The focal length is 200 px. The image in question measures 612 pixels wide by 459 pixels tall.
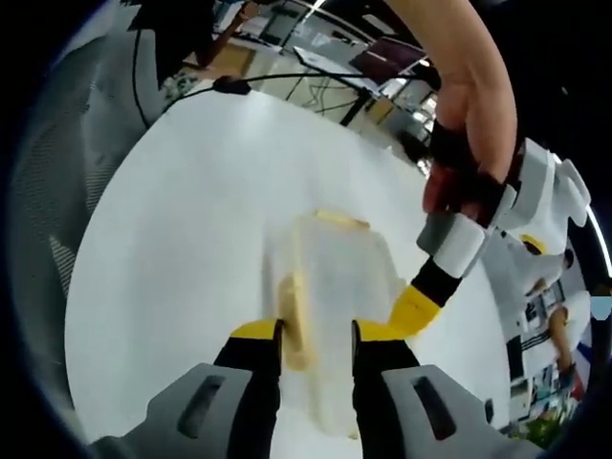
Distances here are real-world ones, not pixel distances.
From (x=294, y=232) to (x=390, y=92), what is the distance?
572.0cm

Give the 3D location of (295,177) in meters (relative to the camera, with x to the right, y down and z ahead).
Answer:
(-0.029, -0.086, 0.304)

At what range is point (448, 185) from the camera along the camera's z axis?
133 millimetres

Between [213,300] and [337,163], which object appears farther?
[337,163]

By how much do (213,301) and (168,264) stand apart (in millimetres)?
55

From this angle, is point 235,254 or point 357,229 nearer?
point 235,254

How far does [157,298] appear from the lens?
12.8 cm

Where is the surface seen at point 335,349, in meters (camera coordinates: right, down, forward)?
(0.022, 0.121, 0.185)

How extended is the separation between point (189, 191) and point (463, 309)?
1.923 feet

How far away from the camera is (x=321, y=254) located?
24.6cm

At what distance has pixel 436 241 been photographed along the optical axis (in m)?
0.10

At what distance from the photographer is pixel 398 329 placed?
11.3 centimetres

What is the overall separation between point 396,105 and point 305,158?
17.131 ft

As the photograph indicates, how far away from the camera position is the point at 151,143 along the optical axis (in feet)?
0.65

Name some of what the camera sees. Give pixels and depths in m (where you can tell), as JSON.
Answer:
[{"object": "clear plastic container", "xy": [335, 273]}, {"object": "white table", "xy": [190, 220], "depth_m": 0.183}]

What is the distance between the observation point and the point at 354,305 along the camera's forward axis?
0.751ft

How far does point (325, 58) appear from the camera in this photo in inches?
23.18
